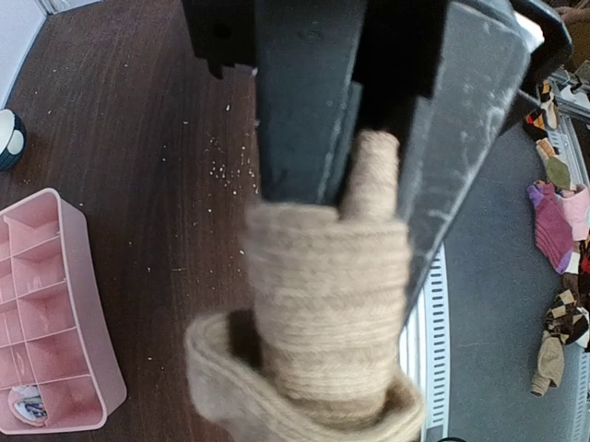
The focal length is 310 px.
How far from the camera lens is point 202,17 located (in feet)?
0.188

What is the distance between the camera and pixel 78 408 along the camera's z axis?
0.316m

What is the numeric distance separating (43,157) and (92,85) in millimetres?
158

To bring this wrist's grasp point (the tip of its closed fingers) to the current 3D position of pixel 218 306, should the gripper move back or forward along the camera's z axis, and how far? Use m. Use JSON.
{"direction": "forward", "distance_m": 0.291}

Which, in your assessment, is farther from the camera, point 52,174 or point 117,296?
point 52,174

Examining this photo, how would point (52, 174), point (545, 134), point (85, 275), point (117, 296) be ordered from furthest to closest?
point (545, 134) > point (52, 174) > point (117, 296) > point (85, 275)

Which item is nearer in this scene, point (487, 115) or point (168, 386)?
point (487, 115)

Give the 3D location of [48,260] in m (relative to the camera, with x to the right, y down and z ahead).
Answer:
(-0.386, 0.045, 0.361)

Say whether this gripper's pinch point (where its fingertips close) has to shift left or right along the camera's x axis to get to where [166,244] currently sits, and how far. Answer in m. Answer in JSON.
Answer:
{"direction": "left", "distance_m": 0.186}

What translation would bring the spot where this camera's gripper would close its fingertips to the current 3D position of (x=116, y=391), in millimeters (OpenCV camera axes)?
(-241, 155, 220)

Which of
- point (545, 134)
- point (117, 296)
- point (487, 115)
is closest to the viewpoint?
point (487, 115)

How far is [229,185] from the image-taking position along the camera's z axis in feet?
1.370

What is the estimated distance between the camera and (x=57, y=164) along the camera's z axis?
400mm

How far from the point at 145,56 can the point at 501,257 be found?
707 millimetres

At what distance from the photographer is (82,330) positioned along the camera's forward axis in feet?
0.944

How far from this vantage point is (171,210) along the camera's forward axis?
404 mm

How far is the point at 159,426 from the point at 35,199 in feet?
1.158

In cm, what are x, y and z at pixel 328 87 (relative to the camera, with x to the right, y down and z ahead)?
(0.4, -2.1, 4.2)

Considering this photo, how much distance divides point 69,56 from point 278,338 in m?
0.729

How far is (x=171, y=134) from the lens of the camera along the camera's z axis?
0.426 m

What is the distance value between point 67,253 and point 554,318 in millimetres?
727

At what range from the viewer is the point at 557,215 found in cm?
42.0

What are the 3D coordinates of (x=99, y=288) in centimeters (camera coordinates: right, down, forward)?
(-28.9, 8.3, 37.1)

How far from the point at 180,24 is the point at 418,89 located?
2.050ft

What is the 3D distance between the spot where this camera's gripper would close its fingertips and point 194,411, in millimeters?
350

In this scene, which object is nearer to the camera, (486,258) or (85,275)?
(85,275)

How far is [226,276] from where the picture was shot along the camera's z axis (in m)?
0.393
